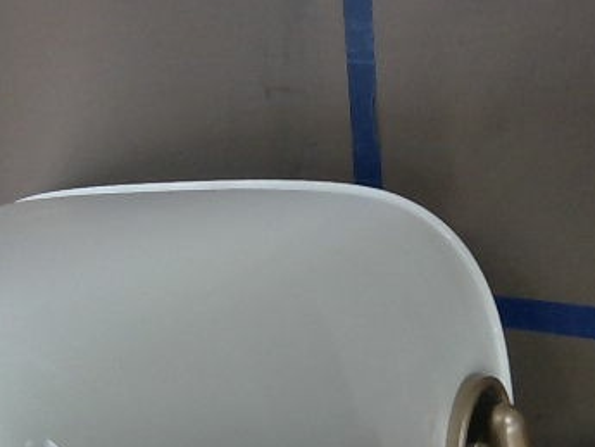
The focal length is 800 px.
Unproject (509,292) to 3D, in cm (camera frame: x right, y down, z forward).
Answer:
(6.4, 2.1, 23.8)

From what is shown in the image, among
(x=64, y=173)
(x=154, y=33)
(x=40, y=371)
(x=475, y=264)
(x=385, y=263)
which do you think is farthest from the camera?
(x=64, y=173)

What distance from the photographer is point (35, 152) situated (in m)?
0.343

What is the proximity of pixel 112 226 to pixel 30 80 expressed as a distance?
0.577 ft

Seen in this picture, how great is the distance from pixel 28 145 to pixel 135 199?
0.132 meters

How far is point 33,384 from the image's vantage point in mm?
130

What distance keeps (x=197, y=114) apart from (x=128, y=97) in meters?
0.033

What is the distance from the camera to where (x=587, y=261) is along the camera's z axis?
8.78 inches

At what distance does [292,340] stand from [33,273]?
0.167 ft

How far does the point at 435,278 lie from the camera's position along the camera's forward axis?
0.678ft

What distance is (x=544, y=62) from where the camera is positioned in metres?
0.217

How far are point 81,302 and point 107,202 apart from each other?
8.4cm

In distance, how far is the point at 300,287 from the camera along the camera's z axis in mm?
174

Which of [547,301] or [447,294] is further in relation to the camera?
[547,301]

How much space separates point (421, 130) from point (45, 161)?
0.172m

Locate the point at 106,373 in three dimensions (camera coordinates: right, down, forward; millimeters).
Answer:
(-32, 25, 136)

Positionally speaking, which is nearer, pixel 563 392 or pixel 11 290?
pixel 11 290

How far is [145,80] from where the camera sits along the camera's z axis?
0.299 m

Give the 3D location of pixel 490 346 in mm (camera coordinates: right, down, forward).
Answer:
(53, 34, 216)

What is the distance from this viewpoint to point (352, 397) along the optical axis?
0.547 ft

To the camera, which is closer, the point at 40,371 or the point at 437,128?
the point at 40,371

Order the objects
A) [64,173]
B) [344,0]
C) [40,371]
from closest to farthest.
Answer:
1. [40,371]
2. [344,0]
3. [64,173]

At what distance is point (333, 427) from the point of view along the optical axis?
6.30 inches
